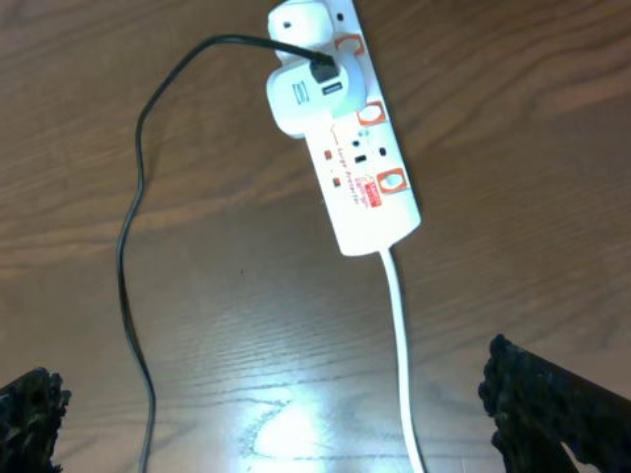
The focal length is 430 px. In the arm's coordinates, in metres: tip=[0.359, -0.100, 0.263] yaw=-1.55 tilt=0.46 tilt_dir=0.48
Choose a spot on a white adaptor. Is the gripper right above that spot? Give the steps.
White adaptor: at (327, 107)
Where the gripper would land: (327, 271)
Offset right in the picture ~ 0.004 m
Offset up in the picture ~ 0.121 m
Picture right, in the arm's axes = (cos(yaw), sin(yaw)) = (cos(-1.55), sin(-1.55)) = (0.021, -1.000)
Picture up, in the arm's axes = (-sin(yaw), cos(yaw)) = (1.000, 0.021)
Move = offset right * picture right + offset up * picture up = 0.004 * (0.021, -1.000) + 0.121 * (1.000, 0.021) = (0.121, -0.001) m
Goal = tip + move = (0.359, -0.100) + (0.121, -0.001) = (0.480, -0.101) m
Distance to move = sqrt(0.121**2 + (-0.001)**2) = 0.121 m
Lined up (within 0.02 m)? 0.121 >= 0.02, so no
